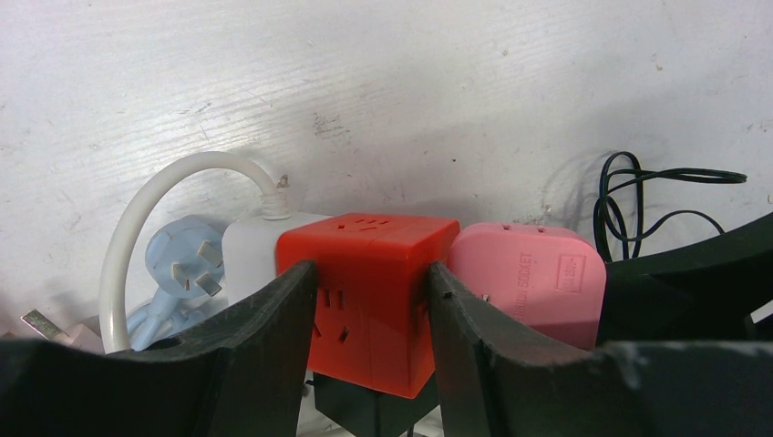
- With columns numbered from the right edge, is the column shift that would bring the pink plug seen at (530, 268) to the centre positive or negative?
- Positive.
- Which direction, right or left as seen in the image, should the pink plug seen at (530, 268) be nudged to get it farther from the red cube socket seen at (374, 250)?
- Right.
